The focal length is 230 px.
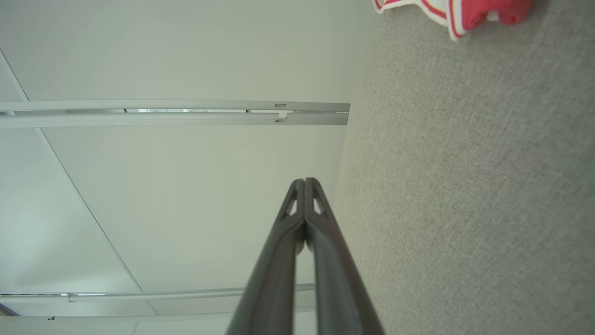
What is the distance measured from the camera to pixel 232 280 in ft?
3.531

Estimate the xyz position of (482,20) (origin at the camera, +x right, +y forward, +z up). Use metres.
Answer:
(0.098, 0.114, 0.078)

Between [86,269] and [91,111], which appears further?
[86,269]

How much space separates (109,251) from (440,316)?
118.9 cm

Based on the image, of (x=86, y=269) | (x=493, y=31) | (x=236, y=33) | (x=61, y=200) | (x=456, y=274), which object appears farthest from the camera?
(x=86, y=269)

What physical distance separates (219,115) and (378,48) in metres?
0.498

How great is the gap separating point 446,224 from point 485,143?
67mm

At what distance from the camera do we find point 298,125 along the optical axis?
0.681 m

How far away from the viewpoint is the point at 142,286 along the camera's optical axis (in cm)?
106.9

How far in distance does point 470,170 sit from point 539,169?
1.58 inches

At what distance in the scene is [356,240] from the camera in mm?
349

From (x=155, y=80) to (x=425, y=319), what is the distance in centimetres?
72.9

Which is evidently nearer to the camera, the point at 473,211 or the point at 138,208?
the point at 473,211

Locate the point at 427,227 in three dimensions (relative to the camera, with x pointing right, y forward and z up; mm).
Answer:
(110, 188, -50)

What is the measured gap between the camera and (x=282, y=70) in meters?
0.598

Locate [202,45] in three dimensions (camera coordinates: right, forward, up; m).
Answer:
(-0.232, 0.558, 0.303)

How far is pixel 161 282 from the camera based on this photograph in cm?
105.7

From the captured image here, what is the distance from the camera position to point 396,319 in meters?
0.240

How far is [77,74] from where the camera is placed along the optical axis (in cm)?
57.1

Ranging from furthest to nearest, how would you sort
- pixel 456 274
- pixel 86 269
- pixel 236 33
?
1. pixel 86 269
2. pixel 236 33
3. pixel 456 274

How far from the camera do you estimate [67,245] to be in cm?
88.8

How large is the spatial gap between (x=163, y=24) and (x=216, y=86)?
0.591ft
